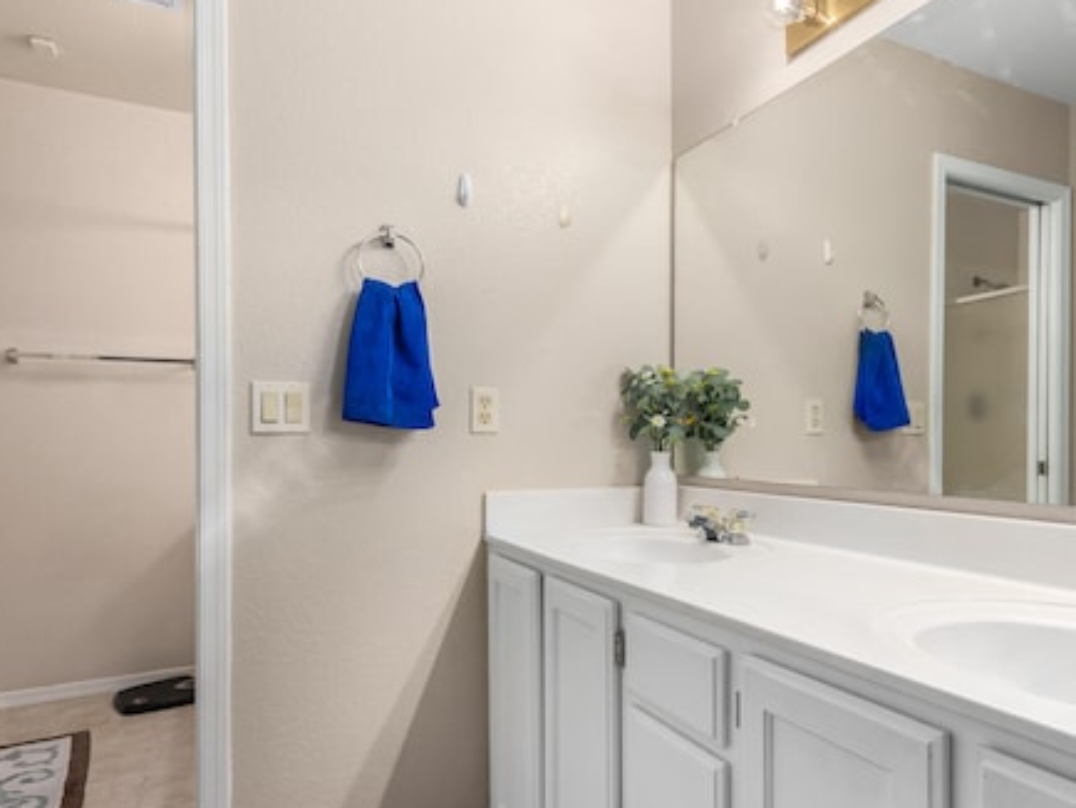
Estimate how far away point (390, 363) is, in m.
1.649
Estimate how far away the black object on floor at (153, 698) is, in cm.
284.2
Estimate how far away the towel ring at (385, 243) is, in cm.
172.8
